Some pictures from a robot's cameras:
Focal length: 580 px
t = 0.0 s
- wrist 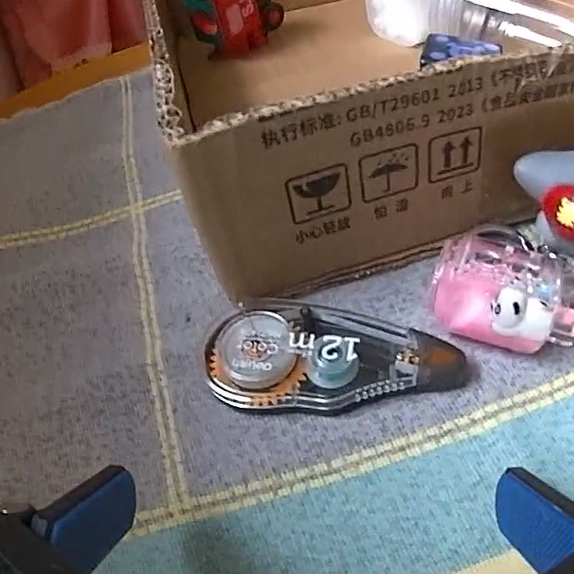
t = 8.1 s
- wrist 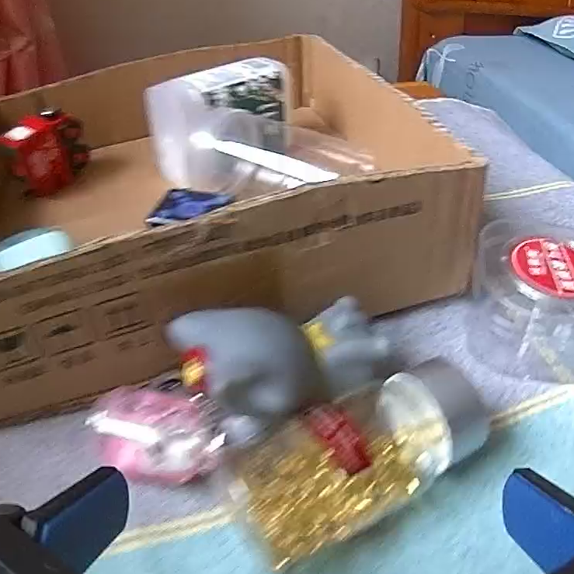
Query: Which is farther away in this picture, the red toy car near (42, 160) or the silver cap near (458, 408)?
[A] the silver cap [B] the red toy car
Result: B
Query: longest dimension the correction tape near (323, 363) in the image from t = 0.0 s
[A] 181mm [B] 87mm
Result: B
